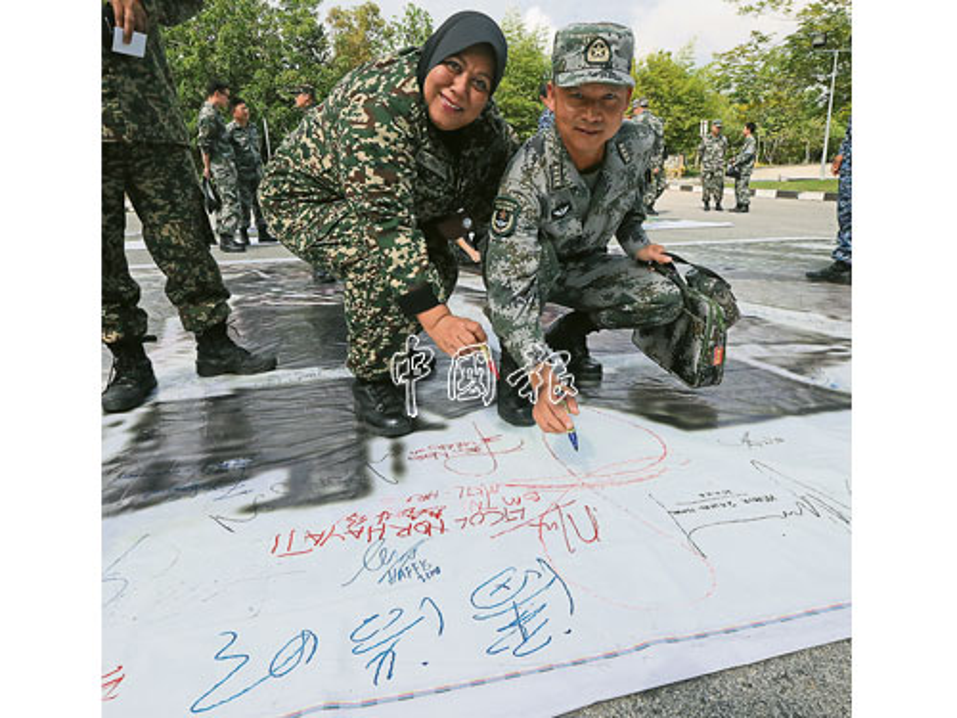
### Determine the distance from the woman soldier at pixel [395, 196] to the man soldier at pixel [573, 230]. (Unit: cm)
Somewhere around 51.9 centimeters.

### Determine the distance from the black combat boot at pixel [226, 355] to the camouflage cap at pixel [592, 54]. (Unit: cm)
Somewhere around 141.6 centimeters.

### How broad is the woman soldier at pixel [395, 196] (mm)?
About 565 millimeters across.

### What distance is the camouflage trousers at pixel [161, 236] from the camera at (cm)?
Close to 200.5 centimeters.

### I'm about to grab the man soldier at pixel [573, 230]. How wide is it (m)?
Best guess: 0.456 meters.

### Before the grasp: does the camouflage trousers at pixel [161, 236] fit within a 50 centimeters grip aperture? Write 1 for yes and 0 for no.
1

